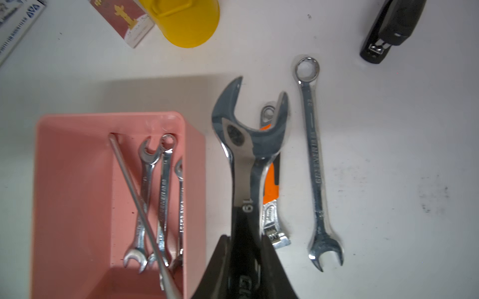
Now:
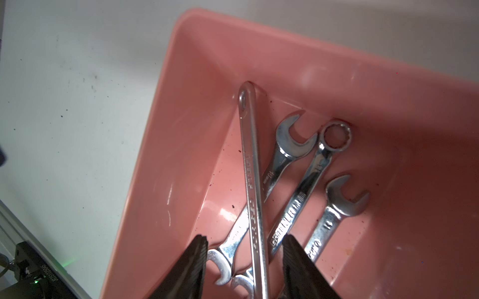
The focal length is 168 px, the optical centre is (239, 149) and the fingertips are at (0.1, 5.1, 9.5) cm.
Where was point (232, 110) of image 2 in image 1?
[109, 152]
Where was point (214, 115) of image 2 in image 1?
[93, 160]
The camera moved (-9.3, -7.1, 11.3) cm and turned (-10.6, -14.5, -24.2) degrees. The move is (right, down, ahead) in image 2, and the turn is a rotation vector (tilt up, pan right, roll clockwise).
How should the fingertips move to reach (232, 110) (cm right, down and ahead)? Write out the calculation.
Same point in image 1: (109, 152)
Lens distortion: small
Without the rotation = (109, 152) rotated by (10.6, 14.5, 24.2) degrees = (177, 83)
Disparity in x = 177 - 232 = -55 px
Pixels from centre = 177 - 239 = -62 px
Depth = (focal length * move right - pixels from centre * move ahead) / disparity = (168 * (-9.3) - (-62) * 11.3) / (-55) = (-1562.4 - (-700.6)) / (-55) = -861.8 / (-55) = 15.7 cm
Right of the camera ~ -0.7 cm
Down from the camera ~ -3.4 cm
Offset = (right, down, depth) - fingertips = (-0.7, -3.4, 15.7) - (0.1, 5.1, 9.5) = (-0.8, -8.5, 6.2) cm
If I closed now, would that point be between the fingertips? no
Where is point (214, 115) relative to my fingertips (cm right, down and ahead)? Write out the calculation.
Same point in image 1: (93, 160)
Lens distortion: small
Without the rotation = (93, 160) rotated by (10.6, 14.5, 24.2) degrees = (164, 85)
Disparity in x = 164 - 214 = -50 px
Pixels from centre = 164 - 239 = -75 px
Depth = (focal length * move right - pixels from centre * move ahead) / disparity = (168 * (-9.3) - (-75) * 11.3) / (-50) = (-1562.4 - (-847.5)) / (-50) = -714.9 / (-50) = 14.3 cm
Right of the camera ~ -2.1 cm
Down from the camera ~ -2.7 cm
Offset = (right, down, depth) - fingertips = (-2.1, -2.7, 14.3) - (0.1, 5.1, 9.5) = (-2.2, -7.8, 4.8) cm
If I closed now, would that point be between the fingertips? no
